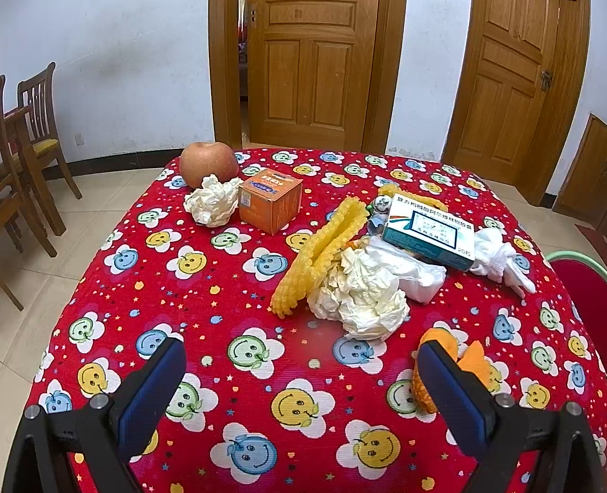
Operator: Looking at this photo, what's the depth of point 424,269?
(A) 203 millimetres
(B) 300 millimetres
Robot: (A)
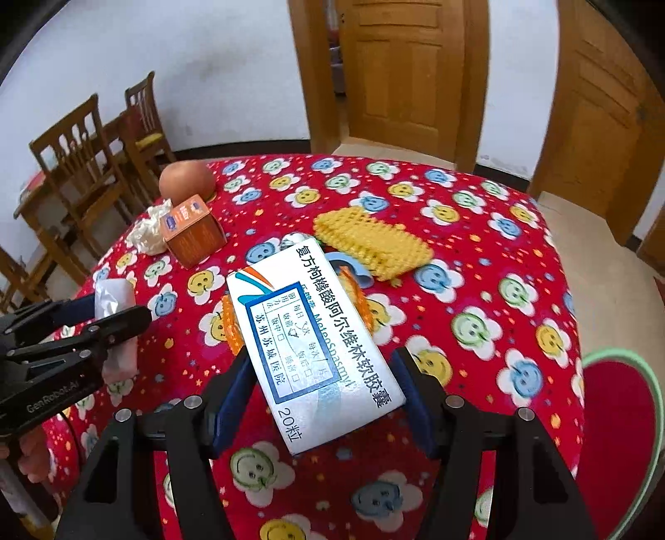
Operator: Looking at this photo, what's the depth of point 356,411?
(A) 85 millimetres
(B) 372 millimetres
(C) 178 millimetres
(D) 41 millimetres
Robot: (A)
